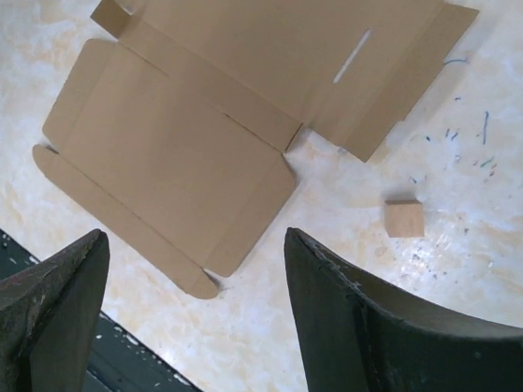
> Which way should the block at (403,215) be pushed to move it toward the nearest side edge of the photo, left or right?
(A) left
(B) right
B
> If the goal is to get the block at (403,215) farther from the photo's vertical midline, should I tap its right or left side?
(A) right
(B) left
B
